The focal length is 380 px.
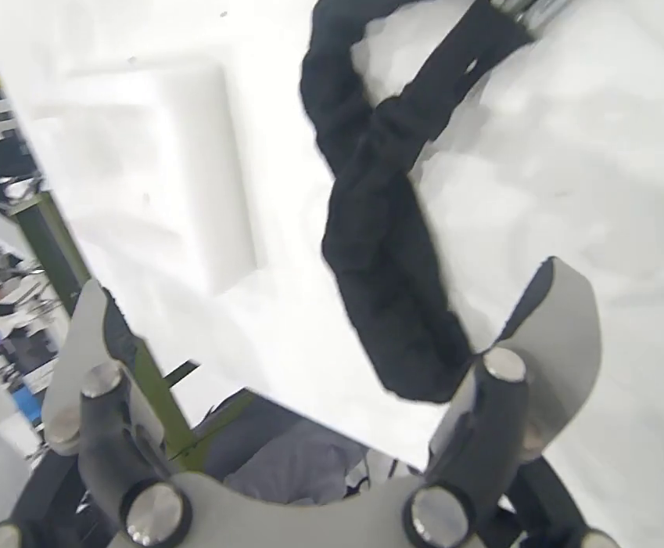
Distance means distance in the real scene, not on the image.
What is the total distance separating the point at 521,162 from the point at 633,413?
0.432 ft

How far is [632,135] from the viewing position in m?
0.135

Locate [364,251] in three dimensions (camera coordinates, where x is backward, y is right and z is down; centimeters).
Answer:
(-18.7, 1.6, -1.1)

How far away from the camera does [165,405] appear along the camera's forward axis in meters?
0.798

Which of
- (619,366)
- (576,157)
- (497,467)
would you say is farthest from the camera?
(619,366)

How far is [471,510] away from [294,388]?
1.055 feet

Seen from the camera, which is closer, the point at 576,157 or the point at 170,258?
the point at 576,157

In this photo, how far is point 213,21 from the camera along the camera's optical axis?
21.3 cm

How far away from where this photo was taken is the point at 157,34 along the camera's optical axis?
0.246m

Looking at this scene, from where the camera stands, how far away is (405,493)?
0.208 ft

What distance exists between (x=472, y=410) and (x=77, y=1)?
0.407 m

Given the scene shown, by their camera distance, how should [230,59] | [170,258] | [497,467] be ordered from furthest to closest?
[170,258], [230,59], [497,467]

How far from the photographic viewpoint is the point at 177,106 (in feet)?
0.697

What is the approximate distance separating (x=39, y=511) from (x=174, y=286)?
38.1cm

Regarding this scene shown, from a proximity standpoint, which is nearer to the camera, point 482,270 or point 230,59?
point 482,270

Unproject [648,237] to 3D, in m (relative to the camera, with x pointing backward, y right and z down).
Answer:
(-0.147, 0.122, -0.014)

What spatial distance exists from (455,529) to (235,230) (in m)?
0.248

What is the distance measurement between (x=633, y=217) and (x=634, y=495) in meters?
0.156

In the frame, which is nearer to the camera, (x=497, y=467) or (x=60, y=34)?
(x=497, y=467)

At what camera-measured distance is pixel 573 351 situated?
0.292 feet

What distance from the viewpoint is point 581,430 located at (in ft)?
0.666

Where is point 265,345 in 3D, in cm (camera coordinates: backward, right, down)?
(-36.5, -6.4, 7.0)

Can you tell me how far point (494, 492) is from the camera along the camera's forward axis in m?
0.067
